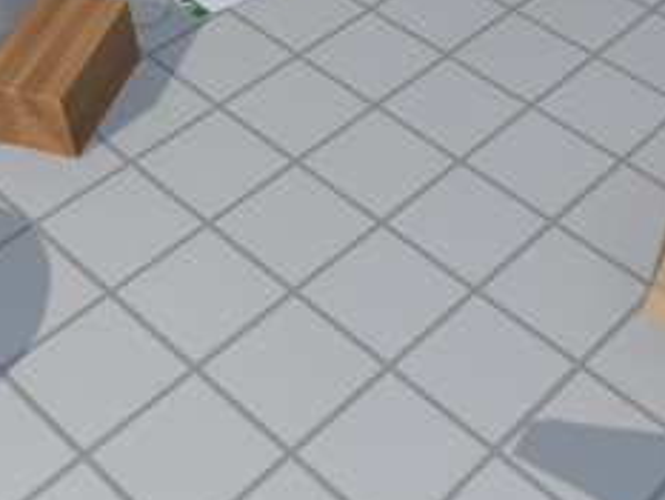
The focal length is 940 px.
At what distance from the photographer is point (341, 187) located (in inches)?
10.72

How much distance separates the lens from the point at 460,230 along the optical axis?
262 millimetres

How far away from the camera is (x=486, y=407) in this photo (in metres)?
0.224

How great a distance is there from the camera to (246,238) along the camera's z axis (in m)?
0.260

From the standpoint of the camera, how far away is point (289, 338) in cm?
23.8

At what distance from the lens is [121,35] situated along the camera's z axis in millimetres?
292
